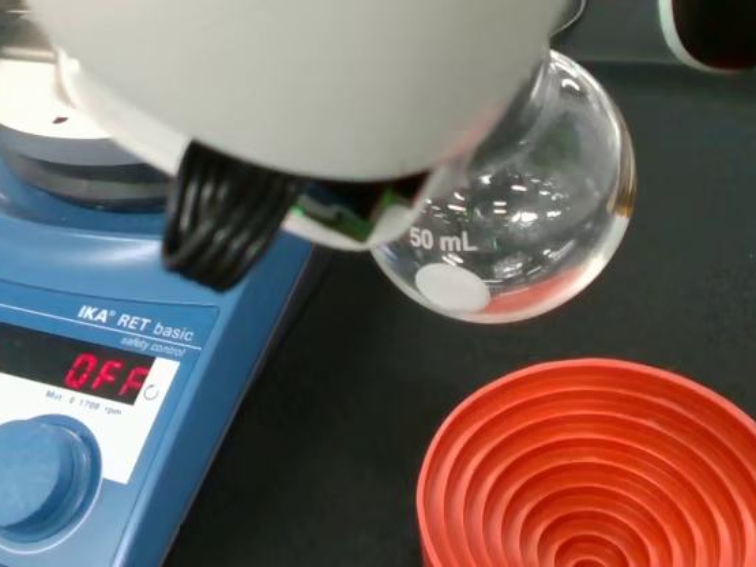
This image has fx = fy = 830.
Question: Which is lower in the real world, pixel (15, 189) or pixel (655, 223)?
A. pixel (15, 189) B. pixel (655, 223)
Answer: B

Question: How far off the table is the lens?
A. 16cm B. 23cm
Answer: B

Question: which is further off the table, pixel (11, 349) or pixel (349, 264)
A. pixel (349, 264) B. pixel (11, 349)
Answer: B

